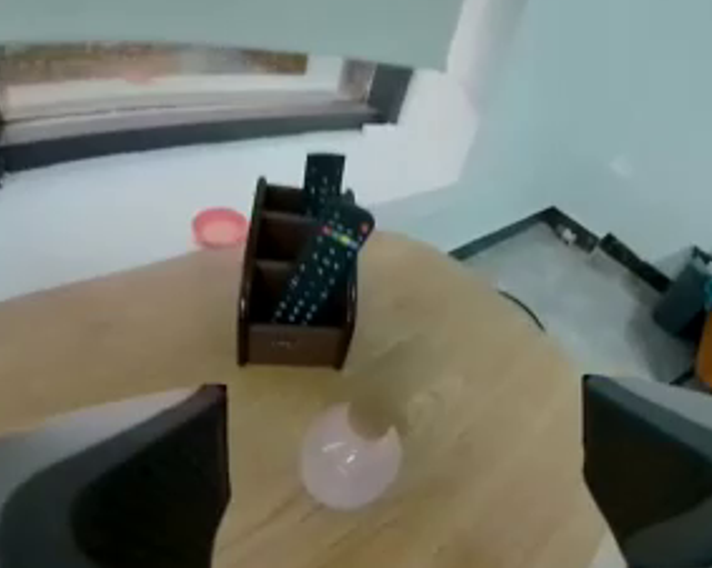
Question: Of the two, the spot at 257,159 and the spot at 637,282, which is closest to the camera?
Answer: spot at 257,159

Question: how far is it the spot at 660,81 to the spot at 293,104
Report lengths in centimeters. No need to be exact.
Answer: 149

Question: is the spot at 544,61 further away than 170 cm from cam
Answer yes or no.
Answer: No

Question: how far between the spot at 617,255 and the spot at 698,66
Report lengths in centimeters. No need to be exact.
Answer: 94

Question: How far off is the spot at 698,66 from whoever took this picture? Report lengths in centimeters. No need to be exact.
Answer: 99

